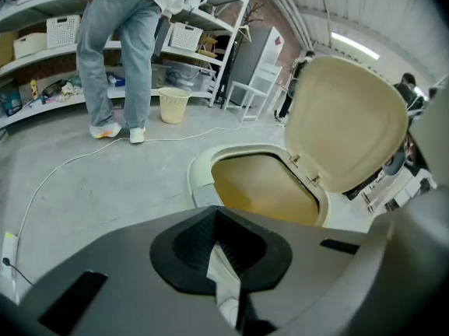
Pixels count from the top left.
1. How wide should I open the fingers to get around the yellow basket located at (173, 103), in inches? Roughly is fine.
approx. 9 inches
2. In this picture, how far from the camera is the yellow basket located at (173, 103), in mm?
approx. 866 millimetres
